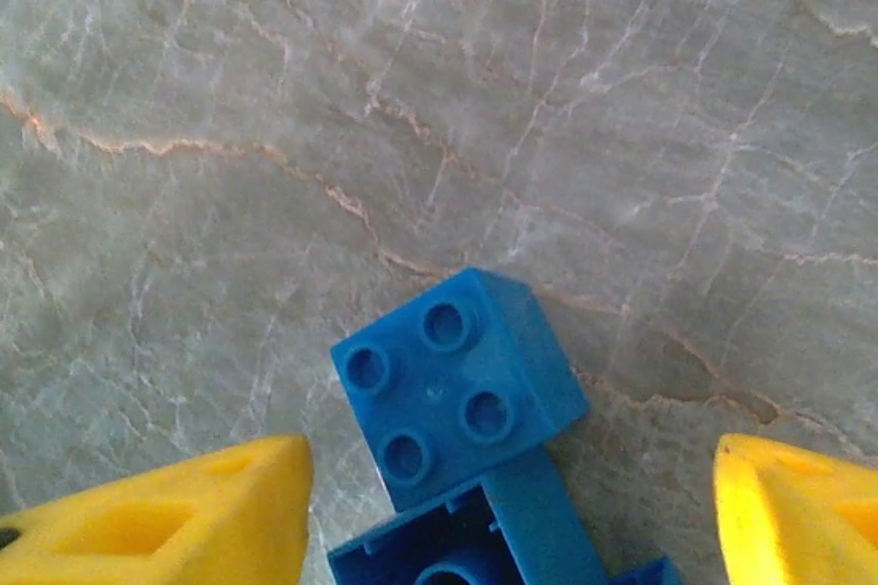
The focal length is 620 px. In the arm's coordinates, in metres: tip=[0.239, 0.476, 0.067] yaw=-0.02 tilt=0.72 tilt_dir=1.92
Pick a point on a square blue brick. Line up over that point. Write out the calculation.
Square blue brick: at (457, 380)
Where the gripper would land: (526, 457)
Error right in the picture ≈ -0.011 m
Error up in the picture ≈ 0.013 m
Picture right, in the arm's axes = (cos(yaw), sin(yaw)) = (cos(-0.02), sin(-0.02)) = (1.000, -0.020)
Picture up, in the arm's axes = (-sin(yaw), cos(yaw)) = (0.020, 1.000)
Move = error right × picture right + error up × picture up = -0.011 × (1.000, -0.020) + 0.013 × (0.020, 1.000) = (-0.011, 0.013) m
Target = tip + move = (0.239, 0.476) + (-0.011, 0.013) = (0.228, 0.489) m
Length of the move = √((-0.011)² + 0.013²) = 0.017 m
Already lined up (within 0.02 m)? 0.017 < 0.02, so yes
